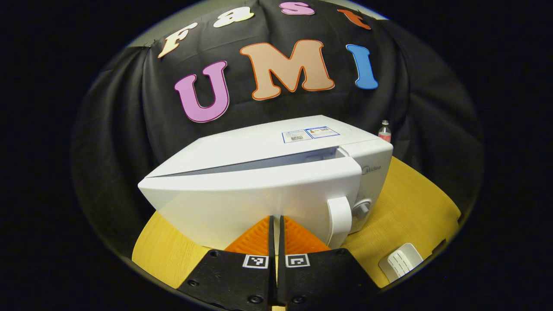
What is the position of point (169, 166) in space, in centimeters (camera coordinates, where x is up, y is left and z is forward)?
(-1.5, 18.1, 18.1)

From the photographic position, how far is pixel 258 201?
0.401ft

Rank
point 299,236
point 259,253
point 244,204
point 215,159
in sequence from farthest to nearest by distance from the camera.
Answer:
1. point 215,159
2. point 244,204
3. point 299,236
4. point 259,253

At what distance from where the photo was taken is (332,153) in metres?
0.148

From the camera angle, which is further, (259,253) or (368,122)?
(368,122)

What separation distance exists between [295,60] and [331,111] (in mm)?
293

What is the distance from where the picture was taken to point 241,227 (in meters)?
0.150

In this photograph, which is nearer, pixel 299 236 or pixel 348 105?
pixel 299 236

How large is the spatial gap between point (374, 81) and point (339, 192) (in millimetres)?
697

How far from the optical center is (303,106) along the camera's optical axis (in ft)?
1.703

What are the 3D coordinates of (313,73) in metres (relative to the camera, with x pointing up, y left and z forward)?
(0.394, -0.150, 0.448)

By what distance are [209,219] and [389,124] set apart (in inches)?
33.28

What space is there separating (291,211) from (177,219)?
0.187m

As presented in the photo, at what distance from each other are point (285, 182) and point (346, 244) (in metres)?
0.254

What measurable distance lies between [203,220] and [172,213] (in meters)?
0.065

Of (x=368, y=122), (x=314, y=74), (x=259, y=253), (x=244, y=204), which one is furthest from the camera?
(x=368, y=122)

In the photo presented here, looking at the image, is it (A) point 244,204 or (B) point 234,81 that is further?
(B) point 234,81

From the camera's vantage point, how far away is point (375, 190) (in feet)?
0.515

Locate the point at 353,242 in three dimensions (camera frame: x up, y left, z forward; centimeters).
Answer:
(-20.5, -16.6, 20.9)

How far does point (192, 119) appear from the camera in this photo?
53.8 centimetres

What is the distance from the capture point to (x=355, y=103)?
1.650 ft

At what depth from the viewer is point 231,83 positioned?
470 mm

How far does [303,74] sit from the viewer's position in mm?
451
